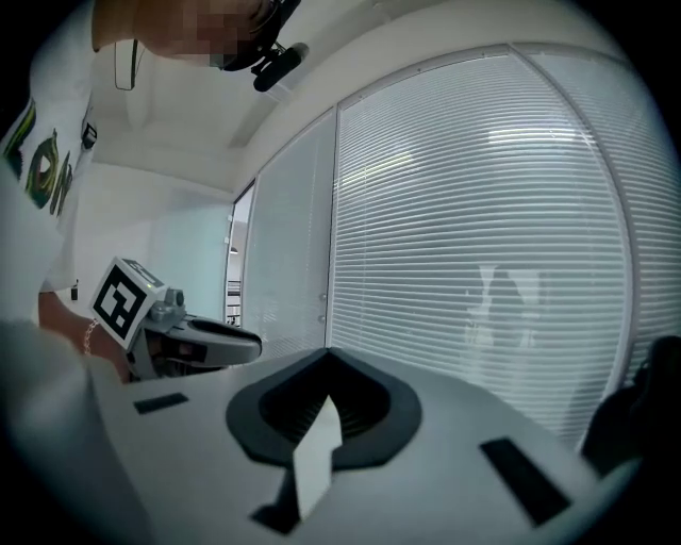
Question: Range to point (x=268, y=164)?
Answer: About 1.372 m

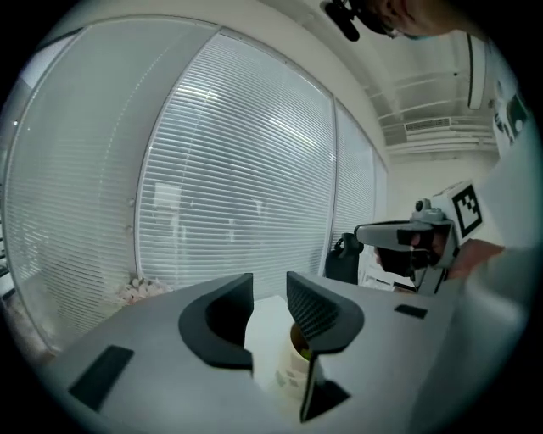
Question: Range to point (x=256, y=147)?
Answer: About 0.561 m

